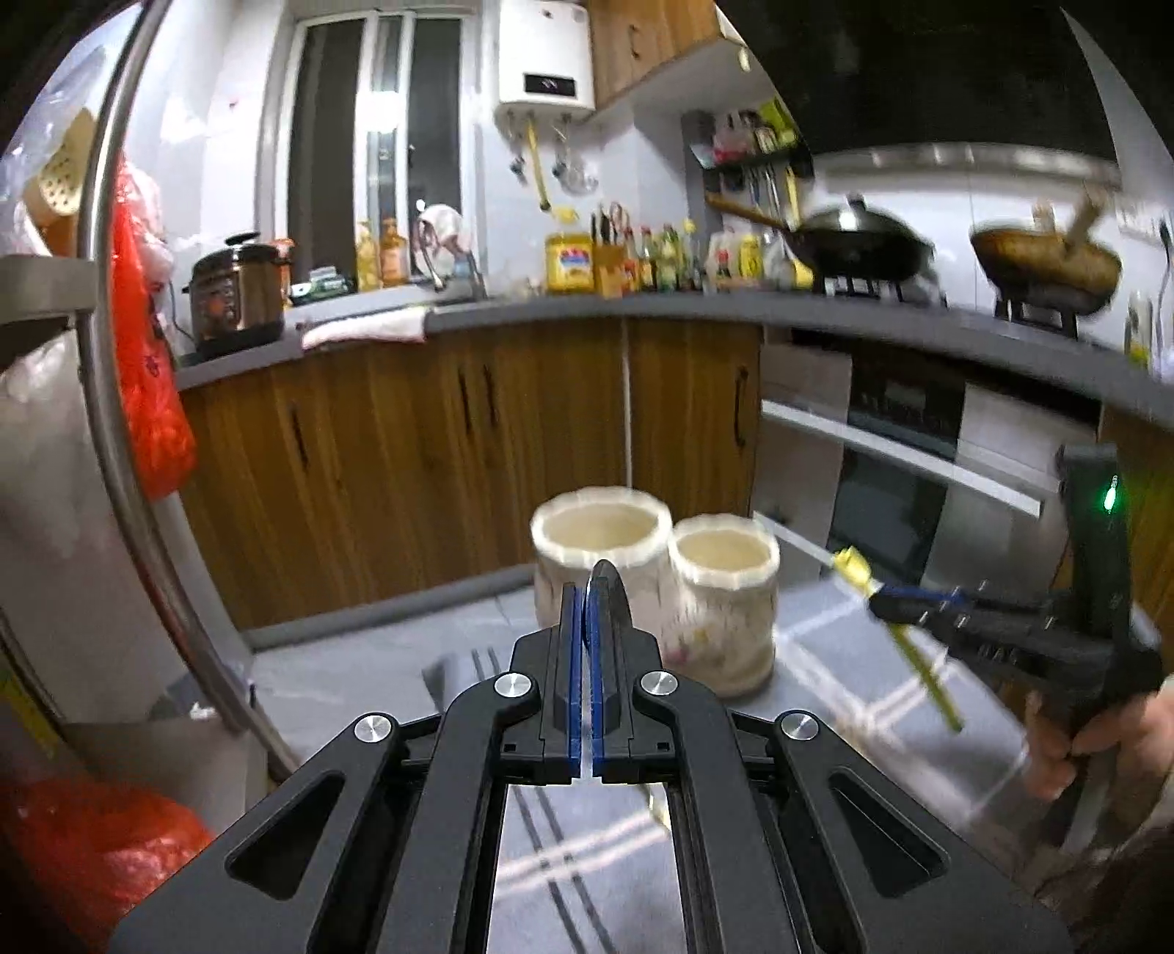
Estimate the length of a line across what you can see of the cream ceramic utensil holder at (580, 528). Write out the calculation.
Physical span ≈ 7.4 cm
Opposite edges: (537, 559), (667, 562)
Span in pixels = sqrt((667 - 537)^2 + (562 - 559)^2) = 130 px
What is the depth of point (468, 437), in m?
1.066
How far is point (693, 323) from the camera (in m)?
0.895
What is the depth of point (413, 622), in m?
1.162
